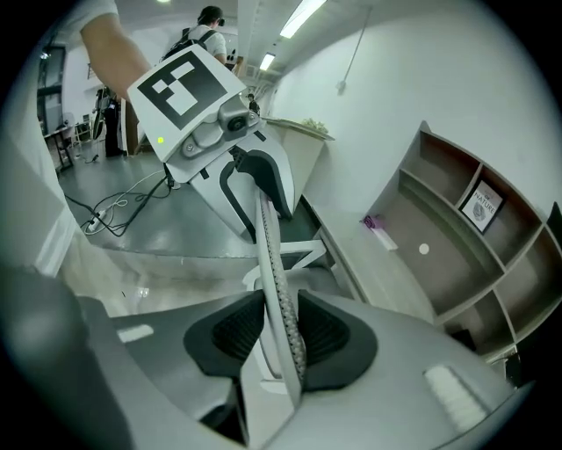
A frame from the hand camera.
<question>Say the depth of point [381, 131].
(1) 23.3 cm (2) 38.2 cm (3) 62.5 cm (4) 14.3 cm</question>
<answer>(3) 62.5 cm</answer>
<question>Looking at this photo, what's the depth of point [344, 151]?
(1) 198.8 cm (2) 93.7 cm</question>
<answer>(2) 93.7 cm</answer>
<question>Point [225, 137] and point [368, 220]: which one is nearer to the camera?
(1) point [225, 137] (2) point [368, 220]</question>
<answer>(1) point [225, 137]</answer>
